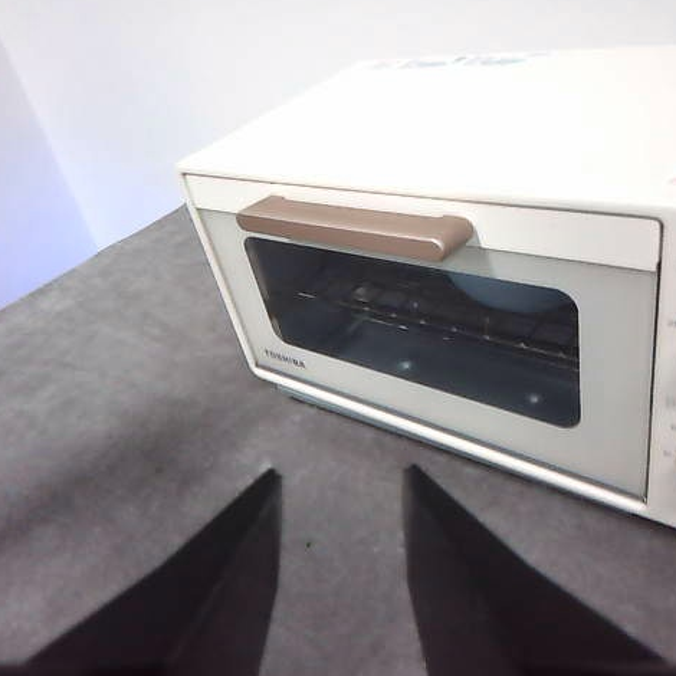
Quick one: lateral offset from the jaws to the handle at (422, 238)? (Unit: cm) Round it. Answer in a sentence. The left/right displacement of the handle at (422, 238) relative to the tool tip is 4 cm right.
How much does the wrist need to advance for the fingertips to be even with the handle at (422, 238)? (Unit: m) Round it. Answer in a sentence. The fingertips would come level with the handle at (422, 238) after a forward move of 0.18 m.
